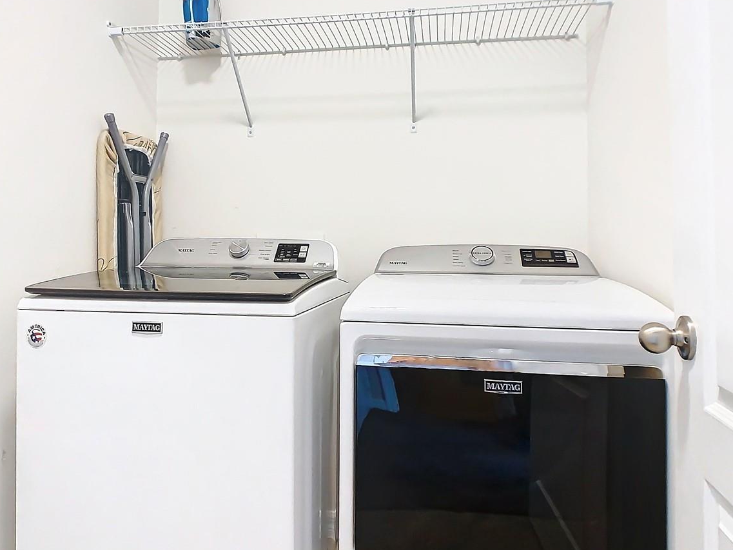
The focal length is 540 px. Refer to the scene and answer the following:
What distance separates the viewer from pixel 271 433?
1.13 m

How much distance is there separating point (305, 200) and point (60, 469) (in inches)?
47.8

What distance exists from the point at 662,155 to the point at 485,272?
589 mm

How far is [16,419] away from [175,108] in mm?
1313

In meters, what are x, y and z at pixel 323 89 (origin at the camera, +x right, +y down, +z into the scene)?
(-0.17, -0.71, 2.04)

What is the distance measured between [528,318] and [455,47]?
1.27 metres

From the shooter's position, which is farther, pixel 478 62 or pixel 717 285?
pixel 478 62

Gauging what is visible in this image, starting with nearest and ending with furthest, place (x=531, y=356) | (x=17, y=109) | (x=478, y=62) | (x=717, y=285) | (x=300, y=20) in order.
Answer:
(x=717, y=285), (x=531, y=356), (x=17, y=109), (x=300, y=20), (x=478, y=62)

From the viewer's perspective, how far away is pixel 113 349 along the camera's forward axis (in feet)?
3.81

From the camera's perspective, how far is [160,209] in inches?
81.4

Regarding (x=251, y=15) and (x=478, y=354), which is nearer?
(x=478, y=354)

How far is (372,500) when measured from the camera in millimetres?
1169

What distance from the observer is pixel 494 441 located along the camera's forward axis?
112 centimetres

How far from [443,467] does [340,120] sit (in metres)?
1.35

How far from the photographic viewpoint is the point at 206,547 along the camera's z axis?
1.15 meters

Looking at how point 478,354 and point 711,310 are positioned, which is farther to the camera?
point 478,354

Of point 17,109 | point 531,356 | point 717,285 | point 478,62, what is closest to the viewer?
point 717,285

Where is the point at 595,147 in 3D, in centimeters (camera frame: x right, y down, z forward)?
(75, -42, 184)

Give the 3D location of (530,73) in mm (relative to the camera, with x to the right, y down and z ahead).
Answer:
(579, -718, 1955)

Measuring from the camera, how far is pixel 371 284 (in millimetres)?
1475

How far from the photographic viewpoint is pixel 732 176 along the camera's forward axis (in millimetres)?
710

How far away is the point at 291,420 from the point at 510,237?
1.17 m

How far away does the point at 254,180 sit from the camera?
2071mm
